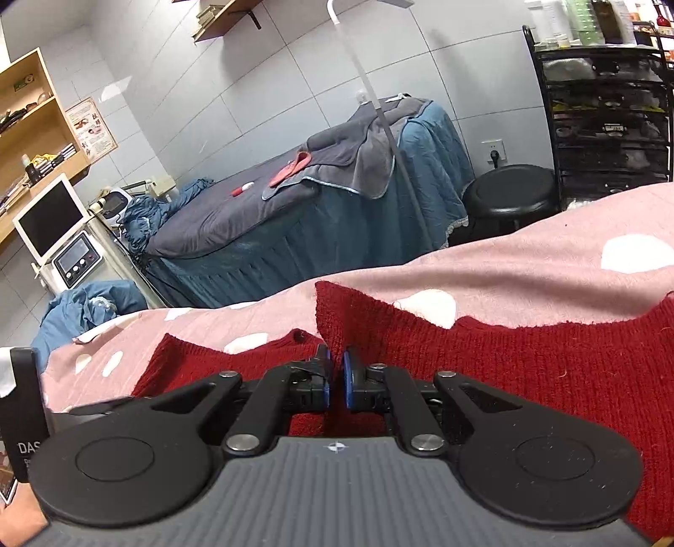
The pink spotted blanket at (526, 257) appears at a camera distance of 22.0 centimeters.
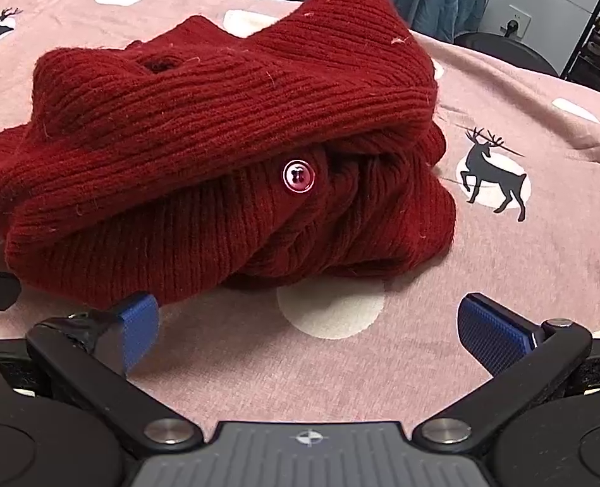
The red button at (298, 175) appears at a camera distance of 21.4 centimeters.
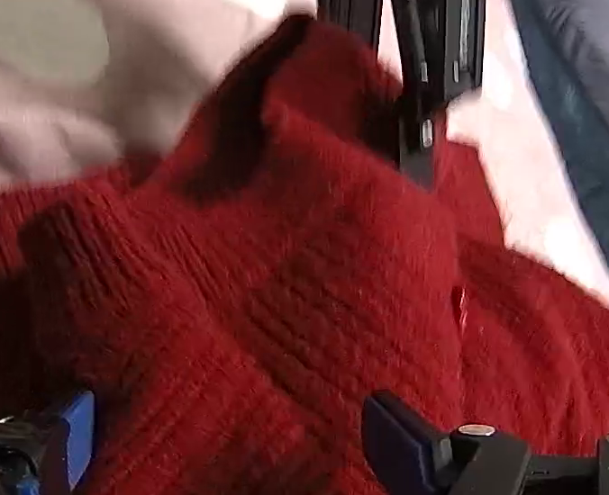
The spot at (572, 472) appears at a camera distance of 8.9 centimeters.
